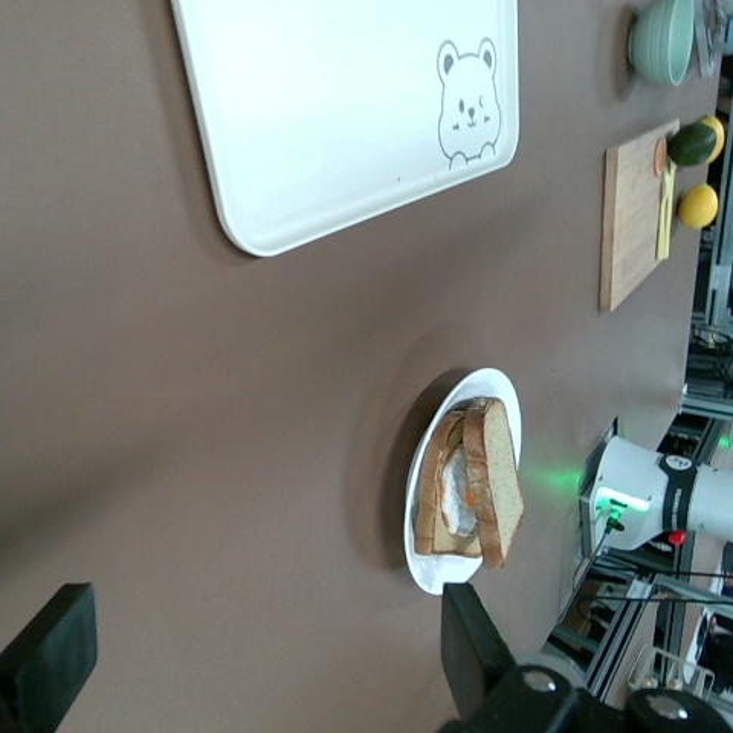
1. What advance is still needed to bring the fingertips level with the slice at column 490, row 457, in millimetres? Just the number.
362
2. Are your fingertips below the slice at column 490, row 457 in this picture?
yes
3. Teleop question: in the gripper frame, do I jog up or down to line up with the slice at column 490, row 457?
down
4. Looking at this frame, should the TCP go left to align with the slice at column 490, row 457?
no
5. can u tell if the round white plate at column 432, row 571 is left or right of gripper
right
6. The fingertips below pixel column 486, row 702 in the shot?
no
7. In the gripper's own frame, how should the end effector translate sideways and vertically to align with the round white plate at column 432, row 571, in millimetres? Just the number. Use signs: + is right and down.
[127, 157]
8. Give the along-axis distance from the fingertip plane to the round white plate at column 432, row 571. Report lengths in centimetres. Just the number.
37.6
